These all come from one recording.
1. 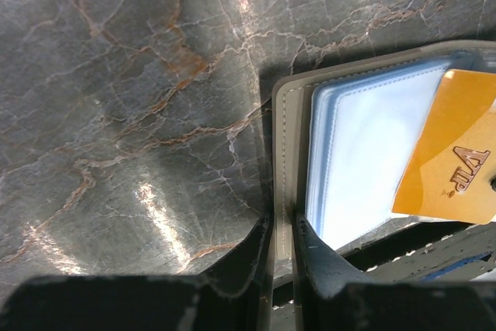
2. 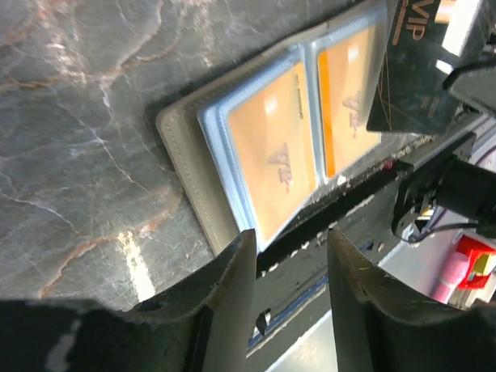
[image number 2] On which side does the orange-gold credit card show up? Right.
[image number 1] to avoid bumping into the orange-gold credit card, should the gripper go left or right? Left.
